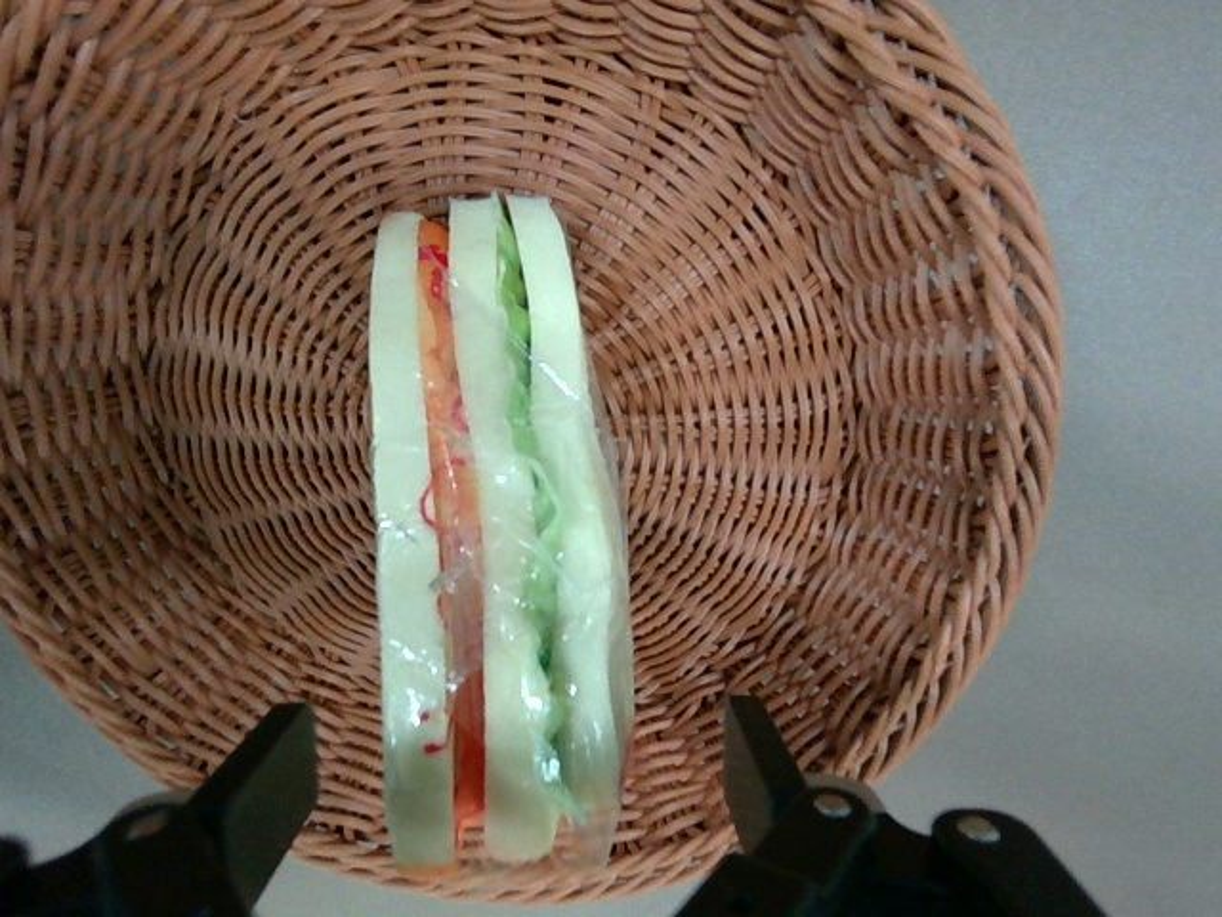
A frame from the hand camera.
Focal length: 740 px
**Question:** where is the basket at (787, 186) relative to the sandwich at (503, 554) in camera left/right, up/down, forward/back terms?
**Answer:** 7.0 centimeters right; 9.5 centimeters up; 5.5 centimeters forward

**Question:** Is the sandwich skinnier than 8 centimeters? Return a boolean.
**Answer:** True

